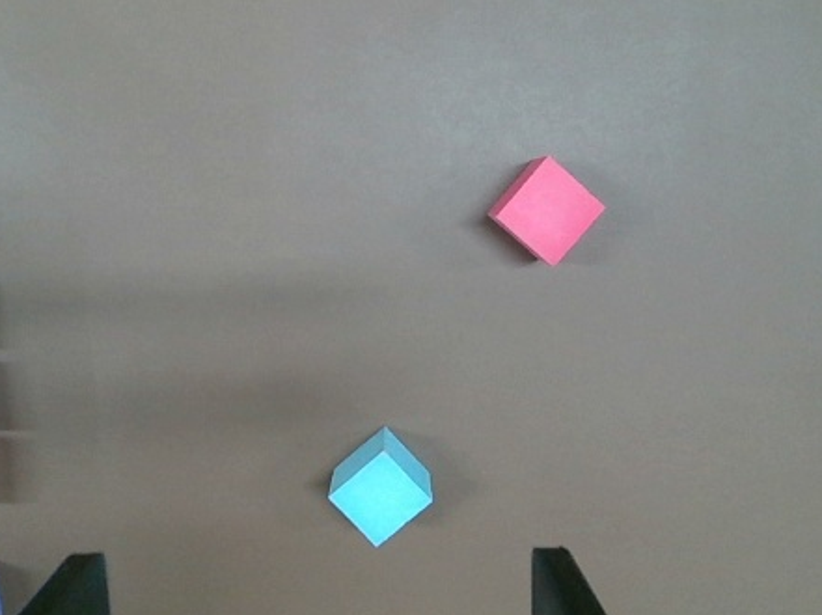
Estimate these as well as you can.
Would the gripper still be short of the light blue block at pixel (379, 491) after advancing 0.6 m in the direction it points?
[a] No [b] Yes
a
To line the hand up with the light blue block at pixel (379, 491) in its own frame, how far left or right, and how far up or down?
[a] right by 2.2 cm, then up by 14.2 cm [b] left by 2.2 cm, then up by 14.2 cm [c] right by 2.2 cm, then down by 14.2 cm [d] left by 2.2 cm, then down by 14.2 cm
c
